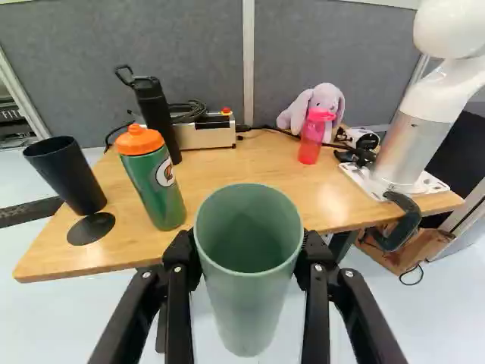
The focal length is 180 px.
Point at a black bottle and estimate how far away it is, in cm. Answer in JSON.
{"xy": [147, 87], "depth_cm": 46.9}
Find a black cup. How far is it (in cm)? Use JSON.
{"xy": [57, 158], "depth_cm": 33.7}
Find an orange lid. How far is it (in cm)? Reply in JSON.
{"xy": [140, 140], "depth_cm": 28.5}
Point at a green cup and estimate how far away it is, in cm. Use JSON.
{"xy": [248, 227], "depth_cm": 16.8}
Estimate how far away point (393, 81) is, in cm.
89.4
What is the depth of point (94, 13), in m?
0.558
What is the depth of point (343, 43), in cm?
75.4
